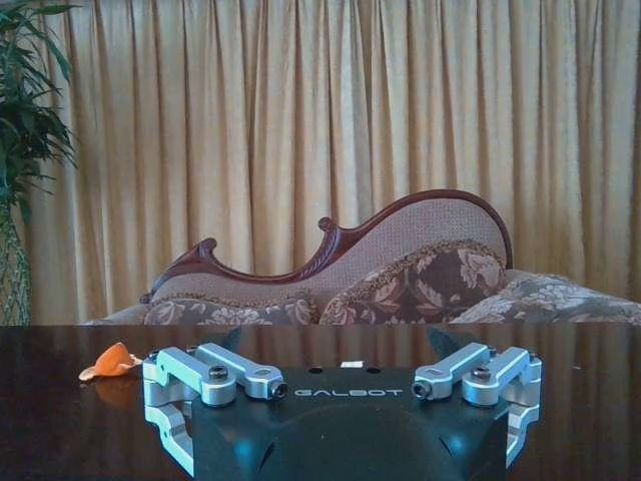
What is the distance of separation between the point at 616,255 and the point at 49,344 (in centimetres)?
267.3

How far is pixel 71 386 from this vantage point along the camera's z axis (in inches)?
16.34

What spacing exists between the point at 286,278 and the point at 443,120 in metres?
1.305

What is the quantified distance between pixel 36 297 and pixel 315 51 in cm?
233.3

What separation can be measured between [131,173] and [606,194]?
2.807 meters

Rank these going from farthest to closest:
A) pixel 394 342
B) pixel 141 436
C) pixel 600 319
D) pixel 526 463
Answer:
pixel 600 319
pixel 394 342
pixel 141 436
pixel 526 463

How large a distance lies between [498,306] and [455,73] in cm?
158.3

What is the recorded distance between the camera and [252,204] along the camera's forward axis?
92.64 inches

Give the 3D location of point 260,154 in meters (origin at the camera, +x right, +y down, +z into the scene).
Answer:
(-0.335, -0.531, 2.357)

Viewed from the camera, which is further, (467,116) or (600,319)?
(467,116)

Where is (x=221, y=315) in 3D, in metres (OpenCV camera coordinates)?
(-0.384, 0.292, 1.587)

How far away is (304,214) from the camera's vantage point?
2349 millimetres

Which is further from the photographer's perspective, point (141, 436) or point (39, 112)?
point (39, 112)

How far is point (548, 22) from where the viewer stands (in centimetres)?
218.3

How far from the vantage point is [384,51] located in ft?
7.418

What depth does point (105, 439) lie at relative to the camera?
314mm

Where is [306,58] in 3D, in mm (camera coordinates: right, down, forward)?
(-57, -1079, 2281)

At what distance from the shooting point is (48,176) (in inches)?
93.37

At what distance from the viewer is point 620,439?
29.2 cm

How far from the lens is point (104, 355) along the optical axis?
1.416ft

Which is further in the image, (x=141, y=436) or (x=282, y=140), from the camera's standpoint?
(x=282, y=140)

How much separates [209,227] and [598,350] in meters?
2.190

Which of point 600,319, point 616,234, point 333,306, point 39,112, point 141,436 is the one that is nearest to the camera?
point 141,436
